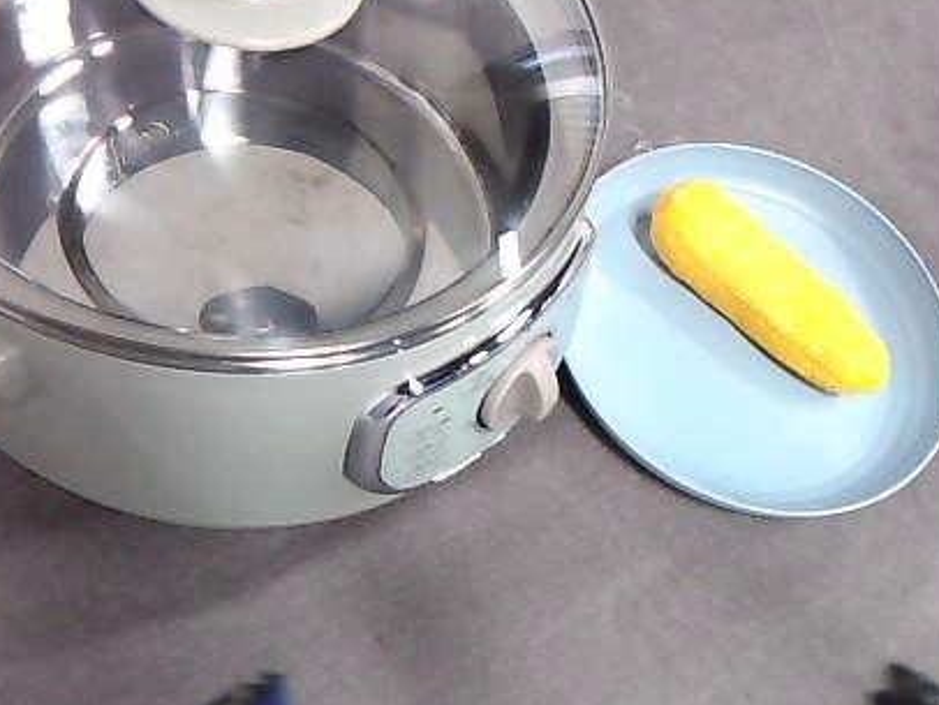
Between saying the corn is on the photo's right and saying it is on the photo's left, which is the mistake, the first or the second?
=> The second.
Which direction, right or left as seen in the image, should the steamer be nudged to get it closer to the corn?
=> Right.
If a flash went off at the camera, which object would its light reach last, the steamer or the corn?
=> The corn.
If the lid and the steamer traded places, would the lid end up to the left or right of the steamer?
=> Left.
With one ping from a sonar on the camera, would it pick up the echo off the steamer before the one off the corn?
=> Yes.
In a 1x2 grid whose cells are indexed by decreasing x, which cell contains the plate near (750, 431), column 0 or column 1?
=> Column 0.
